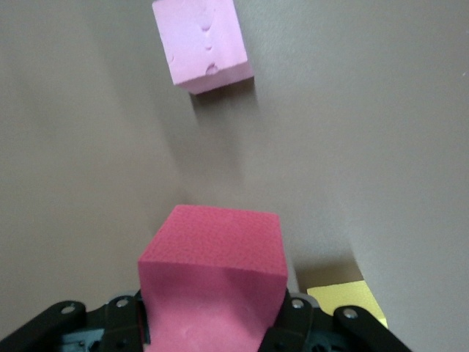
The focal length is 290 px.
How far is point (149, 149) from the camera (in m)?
0.292
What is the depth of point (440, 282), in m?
0.281
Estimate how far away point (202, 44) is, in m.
0.211
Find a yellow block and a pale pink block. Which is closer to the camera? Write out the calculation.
Yellow block: pixel (350, 293), depth: about 27.4 cm
Pale pink block: pixel (201, 36), depth: about 21.0 cm
Depths: 21.0 < 27.4
Closer: pale pink block
